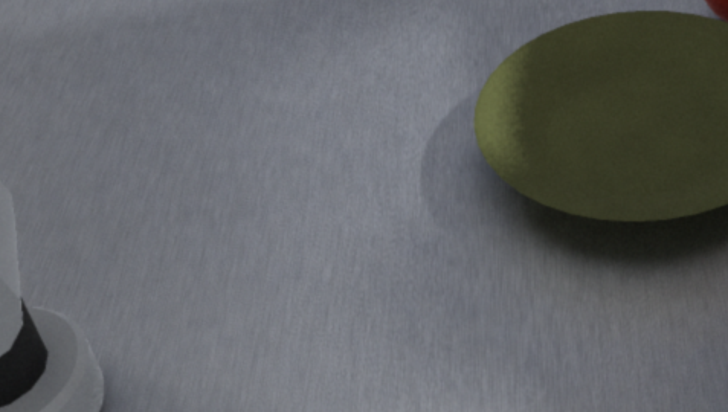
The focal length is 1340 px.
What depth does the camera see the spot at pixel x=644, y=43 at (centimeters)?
82.2 cm

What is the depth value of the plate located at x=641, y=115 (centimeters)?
78.7 cm

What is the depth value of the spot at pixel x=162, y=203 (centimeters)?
80.9 cm

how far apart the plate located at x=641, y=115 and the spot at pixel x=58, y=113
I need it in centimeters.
38.3 cm

